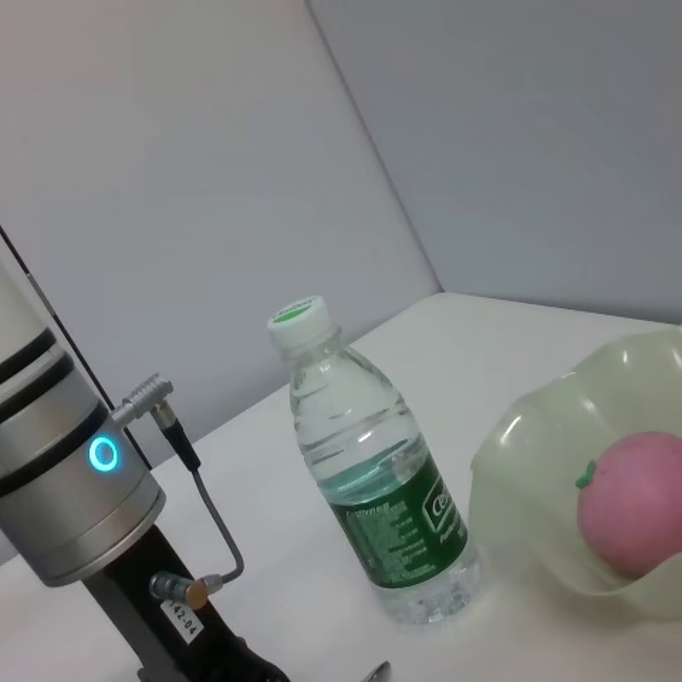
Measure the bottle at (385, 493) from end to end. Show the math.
Real size ~ 18.1 cm
Edges: (291, 304), (447, 616)
Size in the image = sqrt((447 - 291)**2 + (616 - 304)**2) = 349 px
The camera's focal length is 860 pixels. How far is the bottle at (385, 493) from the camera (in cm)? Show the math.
Depth = focal length * real size / size in the image = 860 * 18.1 / 349 = 44.6 cm
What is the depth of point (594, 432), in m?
0.497
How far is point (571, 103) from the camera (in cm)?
60.7
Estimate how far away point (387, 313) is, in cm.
91.6
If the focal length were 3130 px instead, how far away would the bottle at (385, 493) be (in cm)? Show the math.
Depth = focal length * real size / size in the image = 3130 * 18.1 / 349 = 162.3 cm
